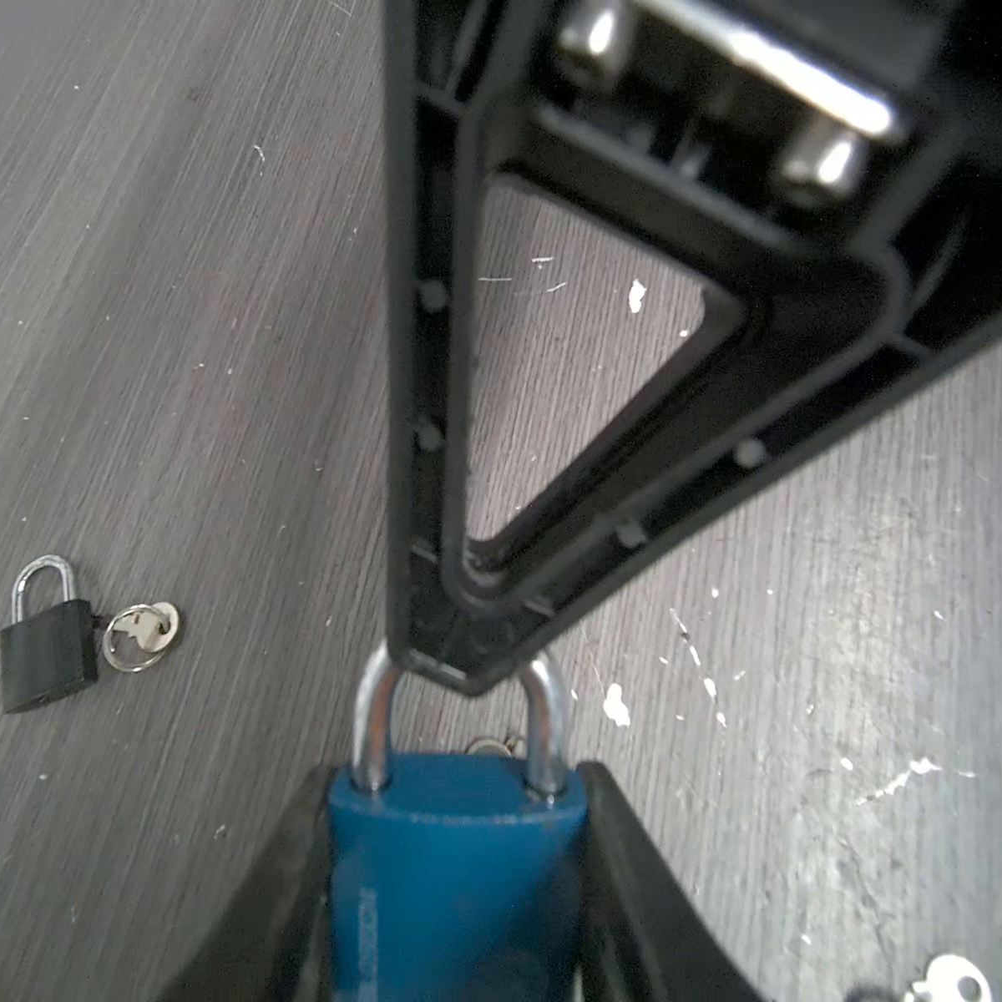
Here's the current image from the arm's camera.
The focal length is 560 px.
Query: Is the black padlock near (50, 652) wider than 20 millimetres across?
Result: Yes
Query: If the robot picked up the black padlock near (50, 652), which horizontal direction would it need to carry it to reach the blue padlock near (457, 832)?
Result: Right
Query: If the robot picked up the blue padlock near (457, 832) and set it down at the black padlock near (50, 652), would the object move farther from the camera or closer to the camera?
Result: Farther
